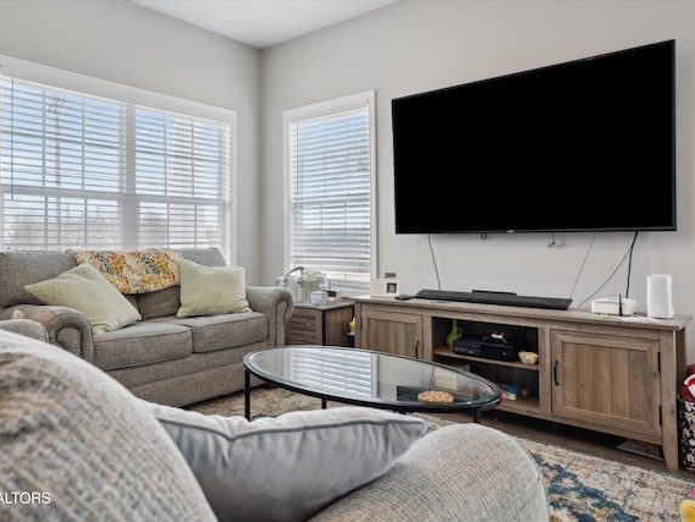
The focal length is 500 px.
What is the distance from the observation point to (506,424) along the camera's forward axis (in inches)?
114

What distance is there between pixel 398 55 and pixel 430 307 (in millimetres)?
2037

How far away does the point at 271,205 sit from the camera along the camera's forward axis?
4798 millimetres

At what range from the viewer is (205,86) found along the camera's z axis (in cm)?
438

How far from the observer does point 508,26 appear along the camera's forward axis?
3.36 metres

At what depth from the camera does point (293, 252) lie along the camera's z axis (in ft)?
15.3

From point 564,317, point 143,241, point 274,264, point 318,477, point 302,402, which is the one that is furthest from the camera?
point 274,264

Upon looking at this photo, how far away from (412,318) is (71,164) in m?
2.65

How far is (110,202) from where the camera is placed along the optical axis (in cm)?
376

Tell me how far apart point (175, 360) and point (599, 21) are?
10.7ft

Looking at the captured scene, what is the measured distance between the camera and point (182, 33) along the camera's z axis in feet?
13.7

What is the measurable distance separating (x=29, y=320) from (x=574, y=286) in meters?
2.97

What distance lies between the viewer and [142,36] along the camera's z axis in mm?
3887

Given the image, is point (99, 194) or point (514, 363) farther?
point (99, 194)

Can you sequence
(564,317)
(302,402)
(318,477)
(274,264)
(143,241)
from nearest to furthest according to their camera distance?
(318,477)
(564,317)
(302,402)
(143,241)
(274,264)

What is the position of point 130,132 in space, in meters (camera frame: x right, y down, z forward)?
(-1.72, -1.01, 3.86)

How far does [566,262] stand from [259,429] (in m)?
2.89

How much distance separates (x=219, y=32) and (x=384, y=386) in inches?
148

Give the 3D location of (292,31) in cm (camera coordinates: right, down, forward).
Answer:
(-49, -204, 440)

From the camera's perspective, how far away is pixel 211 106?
441 cm

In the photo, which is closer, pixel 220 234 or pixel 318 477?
pixel 318 477

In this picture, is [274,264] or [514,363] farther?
[274,264]

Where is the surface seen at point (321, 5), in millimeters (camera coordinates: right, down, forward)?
(-206, -2030, 3942)
